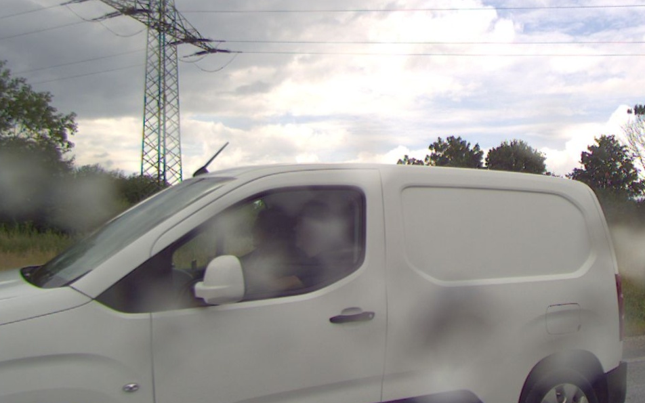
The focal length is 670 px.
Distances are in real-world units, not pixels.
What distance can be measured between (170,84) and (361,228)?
5598cm

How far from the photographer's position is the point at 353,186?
362 cm

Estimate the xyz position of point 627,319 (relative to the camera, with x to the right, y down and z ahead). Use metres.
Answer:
(1.92, 0.71, 4.00)

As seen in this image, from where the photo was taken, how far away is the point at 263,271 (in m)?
3.20

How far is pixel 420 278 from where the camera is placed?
140 inches

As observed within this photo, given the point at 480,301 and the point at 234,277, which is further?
the point at 480,301

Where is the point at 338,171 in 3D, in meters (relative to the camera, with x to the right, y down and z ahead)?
(0.11, -0.18, 4.24)

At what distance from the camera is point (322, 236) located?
330 centimetres

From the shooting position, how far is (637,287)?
13.4 ft

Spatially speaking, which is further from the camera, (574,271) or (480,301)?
(574,271)

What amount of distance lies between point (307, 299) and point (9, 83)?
45.5 meters

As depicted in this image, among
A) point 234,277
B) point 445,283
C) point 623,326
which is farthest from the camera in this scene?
point 623,326

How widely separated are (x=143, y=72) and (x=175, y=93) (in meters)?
2.89

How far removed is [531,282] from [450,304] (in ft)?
1.95

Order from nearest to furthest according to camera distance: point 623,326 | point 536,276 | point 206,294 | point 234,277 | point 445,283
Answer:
point 206,294, point 234,277, point 445,283, point 536,276, point 623,326

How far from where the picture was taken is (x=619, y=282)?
402cm

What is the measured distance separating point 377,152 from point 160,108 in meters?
54.1

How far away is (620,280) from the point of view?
13.2 ft

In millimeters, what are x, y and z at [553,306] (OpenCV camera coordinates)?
(1341, 585, 3743)

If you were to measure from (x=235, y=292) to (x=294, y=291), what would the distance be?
27 centimetres

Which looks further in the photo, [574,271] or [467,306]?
[574,271]

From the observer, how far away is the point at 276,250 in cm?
331

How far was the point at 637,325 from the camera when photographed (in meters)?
4.04
